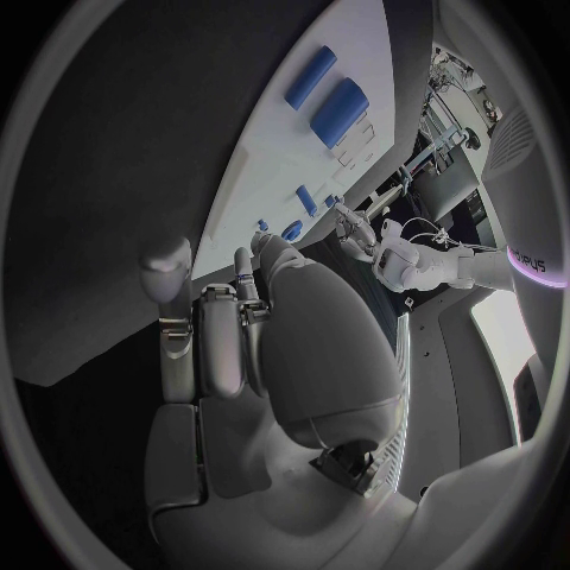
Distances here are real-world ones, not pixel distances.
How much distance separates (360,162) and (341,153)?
133mm

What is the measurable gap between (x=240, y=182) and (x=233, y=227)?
6.7 cm

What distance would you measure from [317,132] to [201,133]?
0.357 feet

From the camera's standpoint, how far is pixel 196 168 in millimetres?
115

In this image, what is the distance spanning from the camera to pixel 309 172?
219 mm

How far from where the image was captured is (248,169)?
0.439 ft

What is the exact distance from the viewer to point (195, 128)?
0.281ft

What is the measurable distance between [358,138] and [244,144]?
16.4 centimetres

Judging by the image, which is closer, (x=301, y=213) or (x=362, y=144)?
(x=362, y=144)

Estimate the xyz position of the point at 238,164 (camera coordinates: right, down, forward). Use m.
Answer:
(-0.039, -0.087, 0.127)

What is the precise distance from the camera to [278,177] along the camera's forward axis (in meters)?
0.183

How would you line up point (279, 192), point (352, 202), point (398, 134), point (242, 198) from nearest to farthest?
1. point (242, 198)
2. point (279, 192)
3. point (398, 134)
4. point (352, 202)

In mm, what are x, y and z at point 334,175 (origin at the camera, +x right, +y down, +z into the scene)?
(104, -171, 275)

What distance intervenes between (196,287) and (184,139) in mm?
264

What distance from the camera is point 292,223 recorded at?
0.358m

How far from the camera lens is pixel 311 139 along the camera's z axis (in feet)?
0.524

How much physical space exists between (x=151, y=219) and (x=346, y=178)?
360mm

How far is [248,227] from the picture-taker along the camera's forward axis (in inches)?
8.97

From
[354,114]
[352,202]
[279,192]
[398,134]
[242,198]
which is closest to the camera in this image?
[354,114]

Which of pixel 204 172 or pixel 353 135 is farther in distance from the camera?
pixel 353 135

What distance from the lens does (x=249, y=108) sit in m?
0.098

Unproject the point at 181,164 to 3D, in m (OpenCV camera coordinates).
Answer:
(-0.081, -0.078, 0.101)

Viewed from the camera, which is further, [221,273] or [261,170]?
[221,273]
